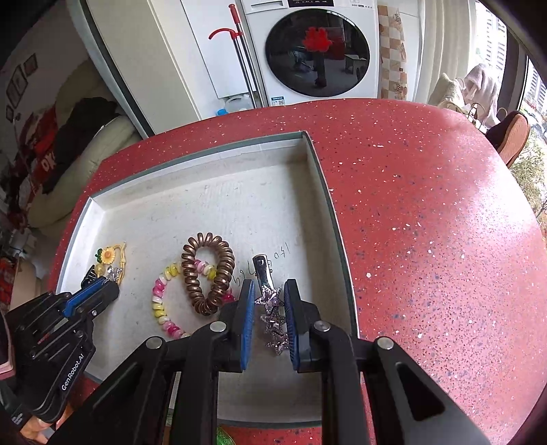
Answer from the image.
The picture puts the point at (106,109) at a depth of 29.6 in.
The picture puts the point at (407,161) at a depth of 7.0 in.
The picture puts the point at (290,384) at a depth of 4.1 in.
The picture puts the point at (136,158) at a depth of 11.8 in.
